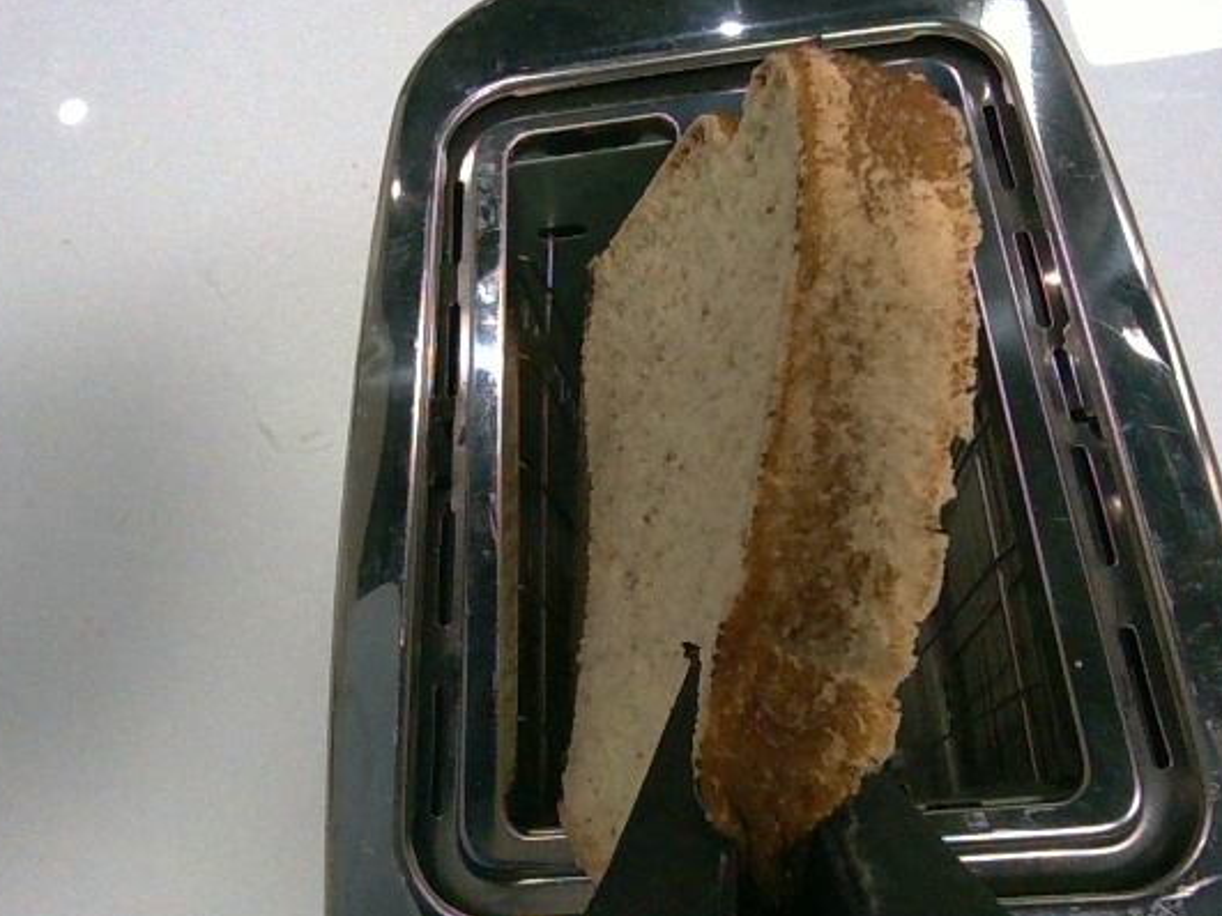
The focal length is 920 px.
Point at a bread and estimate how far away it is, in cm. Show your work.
Position in the image: (841, 245)
Edges: (755, 871), (793, 50)
Span in pixels = √((793 − 755)² + (871 − 50)²) = 822 px
True span ≈ 7.8 cm
Depth = focal length × true span / span in pixels = 920 × 7.8 / 822 = 8.7 cm
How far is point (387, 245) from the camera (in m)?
0.195
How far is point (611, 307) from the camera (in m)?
0.152
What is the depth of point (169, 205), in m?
0.468
